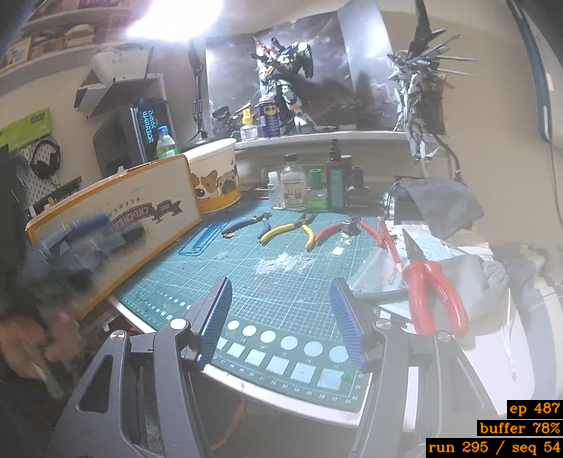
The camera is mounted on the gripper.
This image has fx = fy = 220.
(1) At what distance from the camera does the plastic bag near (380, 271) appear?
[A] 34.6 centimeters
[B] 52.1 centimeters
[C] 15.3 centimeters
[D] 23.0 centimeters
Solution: D
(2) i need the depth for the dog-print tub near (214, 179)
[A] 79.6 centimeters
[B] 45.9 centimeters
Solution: B
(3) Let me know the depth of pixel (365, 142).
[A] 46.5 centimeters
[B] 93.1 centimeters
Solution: A
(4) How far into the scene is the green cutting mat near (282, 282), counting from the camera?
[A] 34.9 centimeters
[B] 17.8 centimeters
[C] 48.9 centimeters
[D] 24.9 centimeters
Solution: D
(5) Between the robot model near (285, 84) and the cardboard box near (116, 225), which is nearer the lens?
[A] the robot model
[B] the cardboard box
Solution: B
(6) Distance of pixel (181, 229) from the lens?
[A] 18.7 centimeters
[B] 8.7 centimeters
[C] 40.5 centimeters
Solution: C
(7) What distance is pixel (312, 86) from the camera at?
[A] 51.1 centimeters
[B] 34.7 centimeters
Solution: A
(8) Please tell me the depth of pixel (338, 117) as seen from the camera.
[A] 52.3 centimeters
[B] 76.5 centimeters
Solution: A
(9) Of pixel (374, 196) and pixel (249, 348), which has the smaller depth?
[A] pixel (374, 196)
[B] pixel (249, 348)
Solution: B
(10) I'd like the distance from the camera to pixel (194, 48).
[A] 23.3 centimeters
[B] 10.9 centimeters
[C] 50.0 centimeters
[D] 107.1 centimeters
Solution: C
